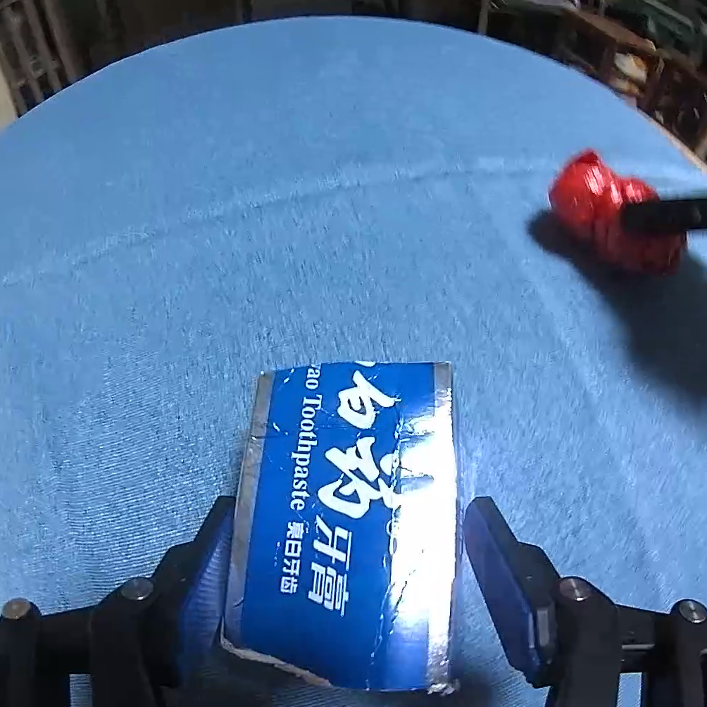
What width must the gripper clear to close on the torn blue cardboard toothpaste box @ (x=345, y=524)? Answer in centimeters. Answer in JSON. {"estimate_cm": 5.4}
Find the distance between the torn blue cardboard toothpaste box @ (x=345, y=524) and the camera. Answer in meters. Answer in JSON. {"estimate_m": 0.097}
